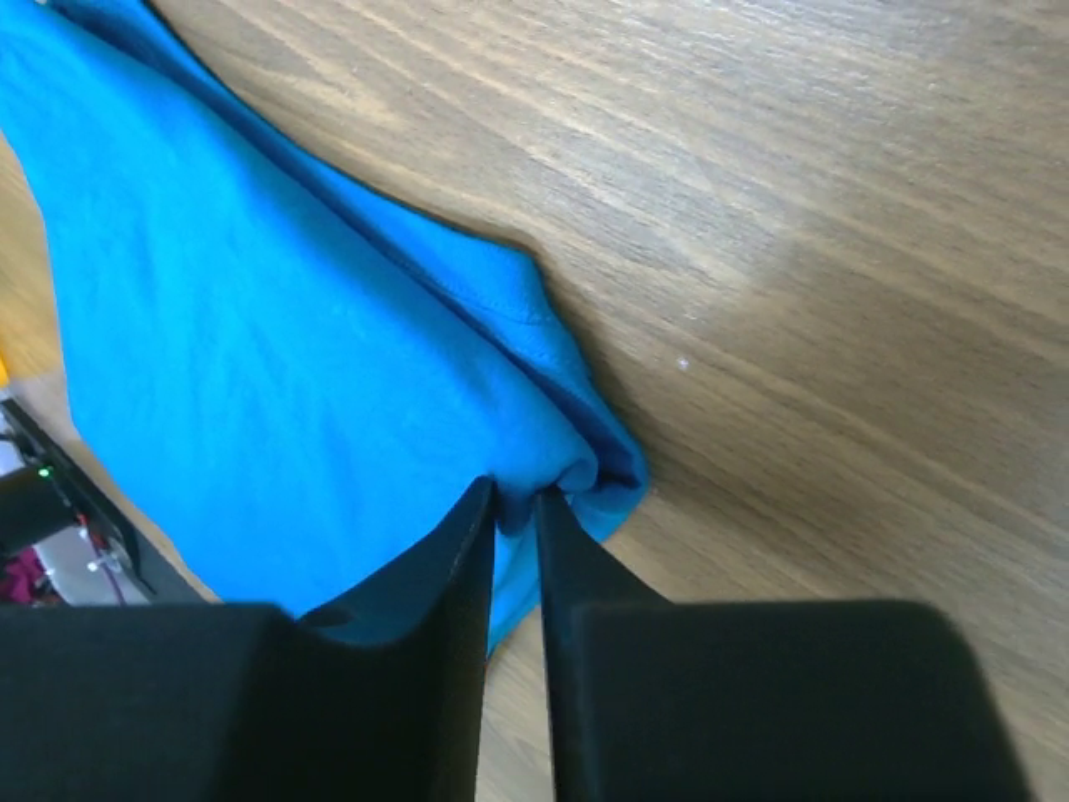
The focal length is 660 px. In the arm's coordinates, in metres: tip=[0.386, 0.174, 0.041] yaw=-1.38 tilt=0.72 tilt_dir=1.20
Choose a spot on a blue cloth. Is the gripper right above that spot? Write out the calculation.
Blue cloth: pixel (303, 360)
Spot straight below the gripper: (515, 490)
Gap right in the image: about -0.078 m
Gap up in the image: about 0.011 m
Image right, in the arm's axes = (cos(yaw), sin(yaw)) = (cos(-1.38), sin(-1.38)) = (0.190, -0.982)
Image up, in the arm's axes = (-sin(yaw), cos(yaw)) = (0.982, 0.190)
Move = gap right * image right + gap up * image up = -0.078 * (0.190, -0.982) + 0.011 * (0.982, 0.190) = (-0.004, 0.079) m
Target = tip + move = (0.386, 0.174) + (-0.004, 0.079) = (0.382, 0.253) m
Length of the move = sqrt((-0.004)^2 + 0.079^2) = 0.079 m
Lined up (within 0.02 m)? 0.079 >= 0.02, so no
